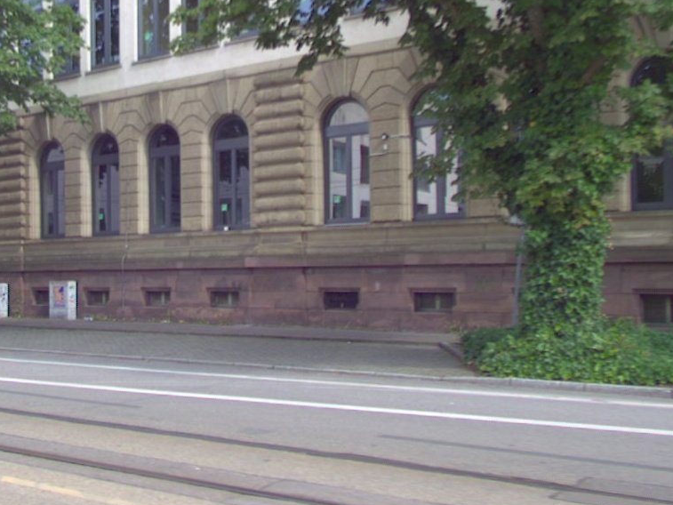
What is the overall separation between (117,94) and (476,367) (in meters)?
14.8

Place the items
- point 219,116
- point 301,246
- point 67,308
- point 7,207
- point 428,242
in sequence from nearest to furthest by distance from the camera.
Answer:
point 428,242
point 301,246
point 219,116
point 67,308
point 7,207

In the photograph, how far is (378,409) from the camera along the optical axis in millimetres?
9955

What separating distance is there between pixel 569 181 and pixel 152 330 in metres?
11.9

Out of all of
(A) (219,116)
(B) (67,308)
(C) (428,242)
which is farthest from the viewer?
(B) (67,308)

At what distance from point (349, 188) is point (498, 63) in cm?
1139

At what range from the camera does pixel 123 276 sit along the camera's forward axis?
24.4 m

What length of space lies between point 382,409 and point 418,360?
214 inches

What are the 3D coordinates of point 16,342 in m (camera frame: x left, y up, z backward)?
(7.09, -1.96, -18.86)

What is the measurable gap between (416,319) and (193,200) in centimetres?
688

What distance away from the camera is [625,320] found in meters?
14.0

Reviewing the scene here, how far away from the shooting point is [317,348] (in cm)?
1751

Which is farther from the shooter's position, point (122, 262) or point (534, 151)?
point (122, 262)

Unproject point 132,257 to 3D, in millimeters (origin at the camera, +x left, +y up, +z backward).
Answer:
(5625, -123, -24205)

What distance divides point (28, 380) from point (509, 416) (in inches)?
254

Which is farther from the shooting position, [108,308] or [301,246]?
[108,308]

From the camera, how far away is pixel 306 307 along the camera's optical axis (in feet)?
70.5

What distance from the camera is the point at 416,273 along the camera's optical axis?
20371 mm

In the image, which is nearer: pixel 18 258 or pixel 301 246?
pixel 301 246

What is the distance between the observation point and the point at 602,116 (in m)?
13.3

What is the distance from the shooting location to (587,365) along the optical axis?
12452 millimetres

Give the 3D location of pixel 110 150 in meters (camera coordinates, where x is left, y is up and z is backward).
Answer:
(6.74, 2.98, -25.93)

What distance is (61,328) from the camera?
22.6m
